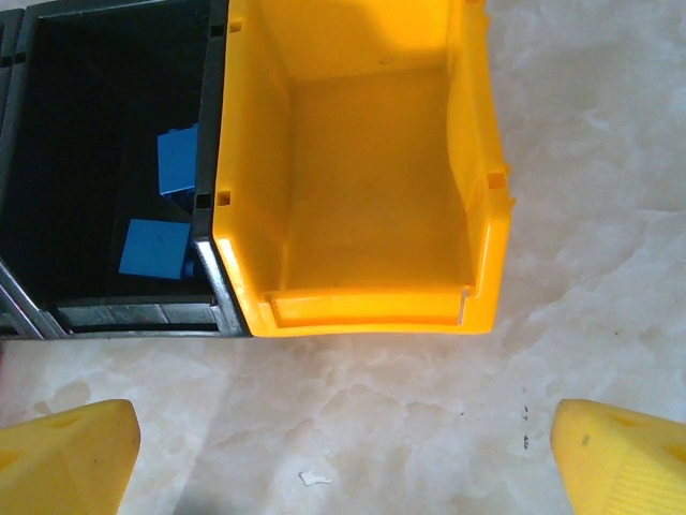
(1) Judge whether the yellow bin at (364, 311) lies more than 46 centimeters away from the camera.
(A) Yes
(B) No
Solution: B
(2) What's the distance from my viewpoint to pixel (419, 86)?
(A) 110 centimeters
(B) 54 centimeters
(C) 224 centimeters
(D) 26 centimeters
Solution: D
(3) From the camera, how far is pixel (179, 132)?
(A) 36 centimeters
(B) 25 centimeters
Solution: B
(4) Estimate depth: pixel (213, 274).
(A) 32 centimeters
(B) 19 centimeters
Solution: B
